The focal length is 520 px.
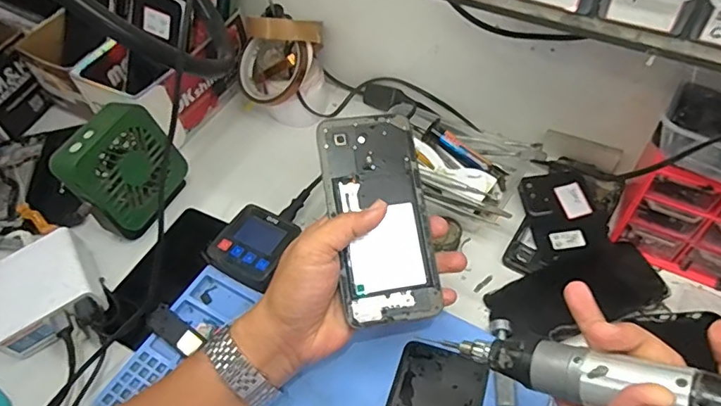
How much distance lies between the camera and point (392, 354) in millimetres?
442

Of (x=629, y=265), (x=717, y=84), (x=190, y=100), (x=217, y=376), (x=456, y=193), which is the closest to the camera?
(x=217, y=376)

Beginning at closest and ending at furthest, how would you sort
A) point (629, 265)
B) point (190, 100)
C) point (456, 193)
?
point (629, 265)
point (456, 193)
point (190, 100)

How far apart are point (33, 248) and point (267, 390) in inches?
11.02

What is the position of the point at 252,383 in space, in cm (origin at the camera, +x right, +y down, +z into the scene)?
(-7.5, 12.8, 36.3)

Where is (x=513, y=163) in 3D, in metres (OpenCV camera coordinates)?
(0.161, -0.040, 0.537)

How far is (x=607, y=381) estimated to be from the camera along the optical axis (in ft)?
0.885

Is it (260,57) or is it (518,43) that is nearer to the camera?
(518,43)

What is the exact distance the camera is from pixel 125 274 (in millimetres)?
518

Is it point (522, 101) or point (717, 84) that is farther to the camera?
point (522, 101)

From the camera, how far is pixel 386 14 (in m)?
0.566

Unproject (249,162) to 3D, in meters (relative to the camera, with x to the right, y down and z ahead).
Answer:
(-0.128, -0.046, 0.608)

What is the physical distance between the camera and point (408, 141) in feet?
1.378

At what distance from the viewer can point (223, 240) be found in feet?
1.602

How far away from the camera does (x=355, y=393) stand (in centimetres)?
42.6

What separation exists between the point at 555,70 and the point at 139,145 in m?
0.411

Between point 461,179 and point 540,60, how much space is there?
0.138 metres

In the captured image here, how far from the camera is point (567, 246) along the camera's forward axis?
19.30 inches

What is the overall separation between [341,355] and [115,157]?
286 mm

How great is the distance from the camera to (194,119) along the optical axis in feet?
2.033

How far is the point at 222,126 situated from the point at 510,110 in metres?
0.341

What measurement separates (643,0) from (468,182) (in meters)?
0.247

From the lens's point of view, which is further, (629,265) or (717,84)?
(629,265)
